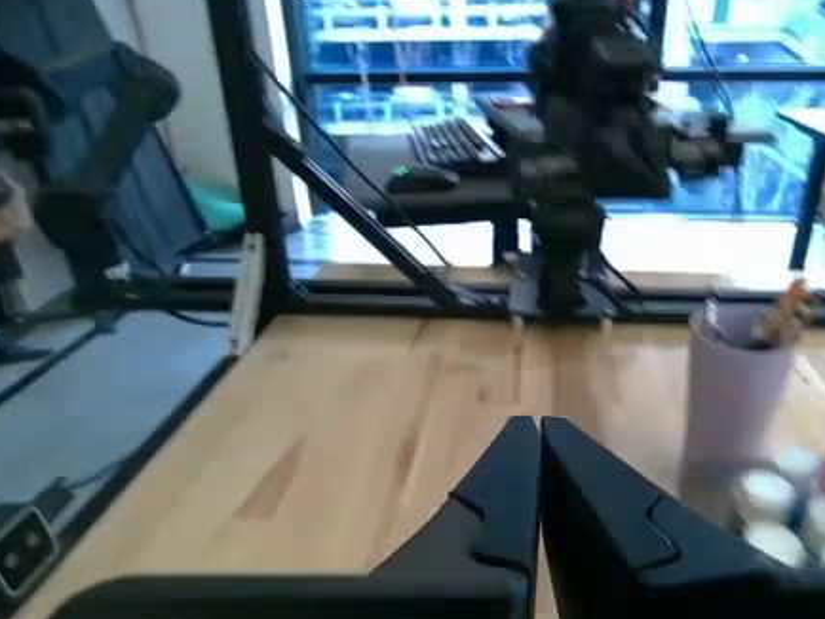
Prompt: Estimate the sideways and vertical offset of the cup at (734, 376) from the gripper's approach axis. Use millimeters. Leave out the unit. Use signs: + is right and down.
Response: 165, 128

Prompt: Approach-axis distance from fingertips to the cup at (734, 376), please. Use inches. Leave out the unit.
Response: 12

